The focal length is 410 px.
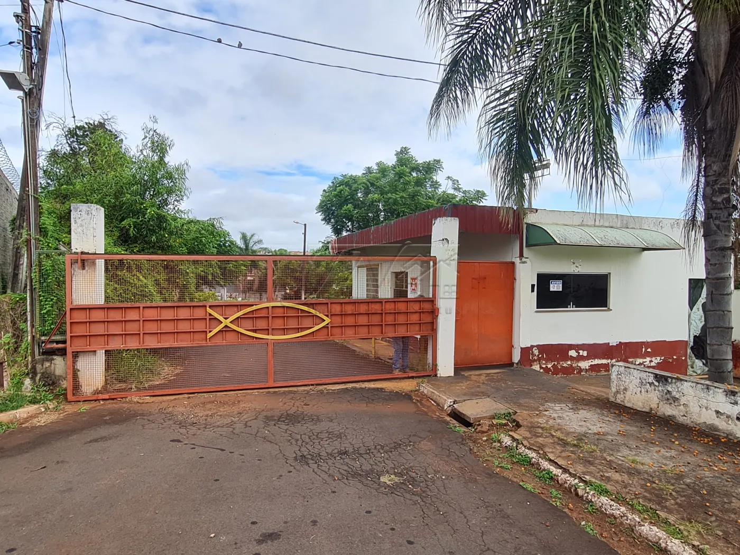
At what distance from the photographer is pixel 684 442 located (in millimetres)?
4344

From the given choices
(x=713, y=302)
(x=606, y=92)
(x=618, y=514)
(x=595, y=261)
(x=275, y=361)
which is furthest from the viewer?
(x=595, y=261)

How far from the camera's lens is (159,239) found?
28.7 ft

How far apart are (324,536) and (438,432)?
7.65 ft

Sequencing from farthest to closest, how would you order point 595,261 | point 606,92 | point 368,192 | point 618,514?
1. point 368,192
2. point 595,261
3. point 606,92
4. point 618,514

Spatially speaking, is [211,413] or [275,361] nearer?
[211,413]

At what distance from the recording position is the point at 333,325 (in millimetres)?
6645

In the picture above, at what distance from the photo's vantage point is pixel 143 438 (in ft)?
14.6

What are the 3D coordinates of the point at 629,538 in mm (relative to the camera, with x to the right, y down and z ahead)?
(1855, 1871, 2916)

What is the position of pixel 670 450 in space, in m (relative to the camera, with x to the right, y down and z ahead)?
(3.06, 1.76, 4.15)

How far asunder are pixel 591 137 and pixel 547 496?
347 centimetres

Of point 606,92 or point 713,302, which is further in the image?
point 713,302

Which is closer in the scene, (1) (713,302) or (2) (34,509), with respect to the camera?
(2) (34,509)

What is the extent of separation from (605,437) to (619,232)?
538 centimetres

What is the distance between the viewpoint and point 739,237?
6.23m

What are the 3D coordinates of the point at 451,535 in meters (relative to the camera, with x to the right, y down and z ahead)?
(0.58, 1.83, 2.90)

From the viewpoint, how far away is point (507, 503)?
11.0 ft

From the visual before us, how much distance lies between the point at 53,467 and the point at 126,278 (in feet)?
9.25

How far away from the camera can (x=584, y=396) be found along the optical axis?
6.14 m

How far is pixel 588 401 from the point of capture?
231 inches

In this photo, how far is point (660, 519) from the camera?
2986 millimetres

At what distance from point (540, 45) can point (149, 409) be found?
262 inches

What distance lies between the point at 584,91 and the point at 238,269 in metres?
4.98
